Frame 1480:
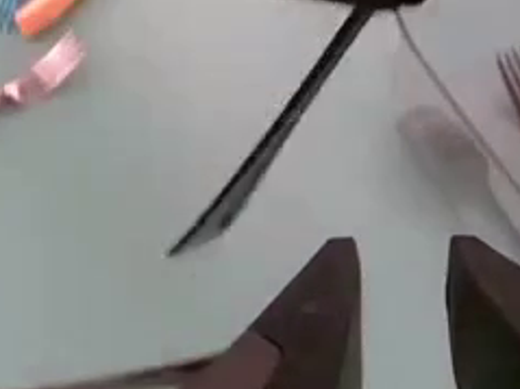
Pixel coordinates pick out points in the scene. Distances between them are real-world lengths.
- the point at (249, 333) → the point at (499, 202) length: 30.7cm
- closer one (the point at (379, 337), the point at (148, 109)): the point at (379, 337)
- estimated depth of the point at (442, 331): 32.0cm
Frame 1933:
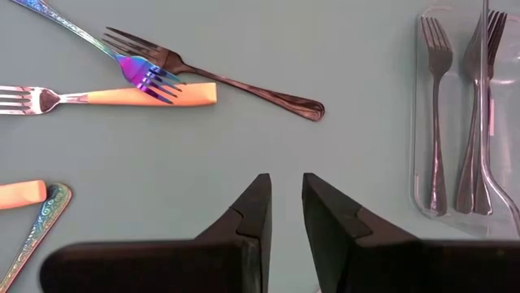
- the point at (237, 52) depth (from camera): 25.5cm
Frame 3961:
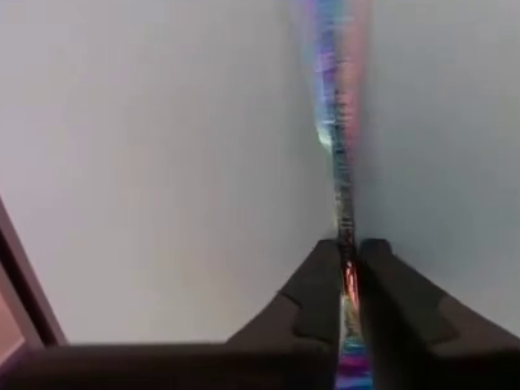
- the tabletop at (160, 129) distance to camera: 10.7cm
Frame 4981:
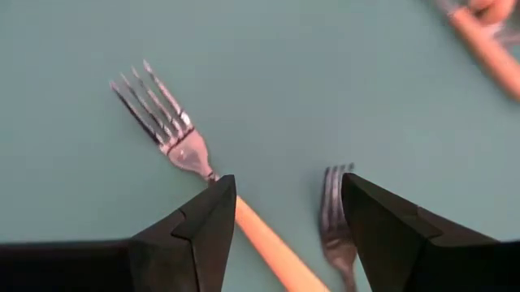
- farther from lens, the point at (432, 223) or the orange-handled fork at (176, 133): the orange-handled fork at (176, 133)
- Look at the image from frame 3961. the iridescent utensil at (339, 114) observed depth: 8.7cm
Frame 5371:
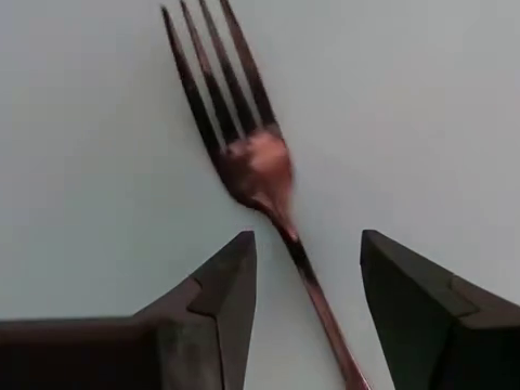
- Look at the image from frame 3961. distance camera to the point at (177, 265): 12.1cm
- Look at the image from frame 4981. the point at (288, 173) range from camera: 18.0cm
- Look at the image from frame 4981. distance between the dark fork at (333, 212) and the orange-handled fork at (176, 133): 11.7cm
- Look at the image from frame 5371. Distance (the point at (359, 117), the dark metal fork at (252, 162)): 4.6cm
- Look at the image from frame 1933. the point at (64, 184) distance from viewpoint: 22.5cm
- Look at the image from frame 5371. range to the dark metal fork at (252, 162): 12.6cm
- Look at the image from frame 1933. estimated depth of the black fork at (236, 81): 25.1cm
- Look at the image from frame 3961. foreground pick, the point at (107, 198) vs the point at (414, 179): the point at (414, 179)
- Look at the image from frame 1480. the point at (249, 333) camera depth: 7.7cm
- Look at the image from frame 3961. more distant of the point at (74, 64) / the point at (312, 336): the point at (74, 64)
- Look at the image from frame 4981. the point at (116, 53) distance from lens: 16.1cm
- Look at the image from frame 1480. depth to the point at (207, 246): 36.6cm
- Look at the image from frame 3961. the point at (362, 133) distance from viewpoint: 8.8cm
